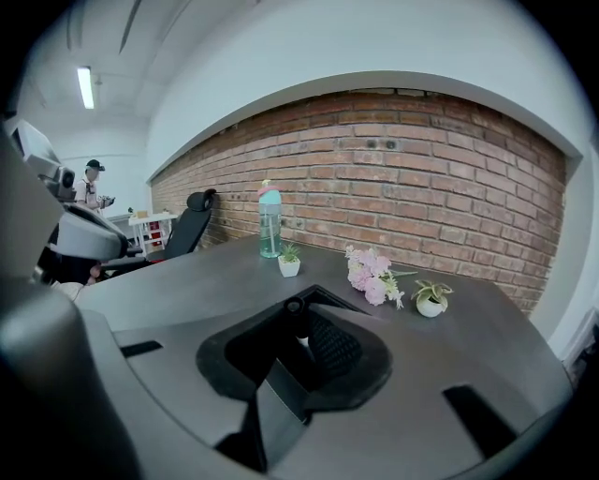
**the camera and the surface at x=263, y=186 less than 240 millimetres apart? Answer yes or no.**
no

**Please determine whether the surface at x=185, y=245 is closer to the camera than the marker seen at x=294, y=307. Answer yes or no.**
no

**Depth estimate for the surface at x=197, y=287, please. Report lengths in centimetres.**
30.9 centimetres

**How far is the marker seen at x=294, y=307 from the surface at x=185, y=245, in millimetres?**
969 millimetres

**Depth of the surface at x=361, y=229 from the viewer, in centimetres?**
53.7 centimetres

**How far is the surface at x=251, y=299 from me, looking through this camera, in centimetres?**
29.3 centimetres

